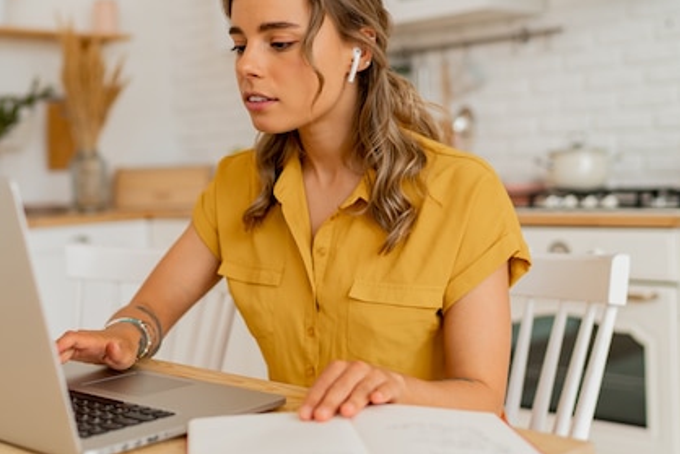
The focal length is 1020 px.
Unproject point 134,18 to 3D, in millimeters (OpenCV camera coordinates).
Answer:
(-914, -925, 4511)

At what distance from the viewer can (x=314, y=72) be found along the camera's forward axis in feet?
4.98

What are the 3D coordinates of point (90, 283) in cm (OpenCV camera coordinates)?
(-92, 21, 374)

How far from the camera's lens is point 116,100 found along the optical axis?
14.5ft

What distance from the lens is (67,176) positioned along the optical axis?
4282 millimetres

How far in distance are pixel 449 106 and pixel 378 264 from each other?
2263 millimetres

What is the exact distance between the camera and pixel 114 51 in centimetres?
443

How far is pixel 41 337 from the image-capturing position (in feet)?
2.94

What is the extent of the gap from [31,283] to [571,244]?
2067mm

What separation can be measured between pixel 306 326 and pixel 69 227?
228cm

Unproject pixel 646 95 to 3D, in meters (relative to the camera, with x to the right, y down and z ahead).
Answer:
(0.95, -0.41, 3.20)

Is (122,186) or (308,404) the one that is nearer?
(308,404)

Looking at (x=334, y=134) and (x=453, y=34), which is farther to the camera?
(x=453, y=34)

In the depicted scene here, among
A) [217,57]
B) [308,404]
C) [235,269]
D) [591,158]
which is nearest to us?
[308,404]

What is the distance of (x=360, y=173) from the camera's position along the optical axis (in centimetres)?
160

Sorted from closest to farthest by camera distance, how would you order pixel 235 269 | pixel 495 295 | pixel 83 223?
pixel 495 295 < pixel 235 269 < pixel 83 223

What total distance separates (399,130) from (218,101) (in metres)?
2.98

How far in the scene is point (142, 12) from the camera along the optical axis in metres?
4.54

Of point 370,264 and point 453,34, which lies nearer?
point 370,264

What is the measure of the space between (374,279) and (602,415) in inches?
58.0

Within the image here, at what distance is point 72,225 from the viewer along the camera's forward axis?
3.64m

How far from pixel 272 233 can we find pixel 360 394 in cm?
65

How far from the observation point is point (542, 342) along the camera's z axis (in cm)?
289
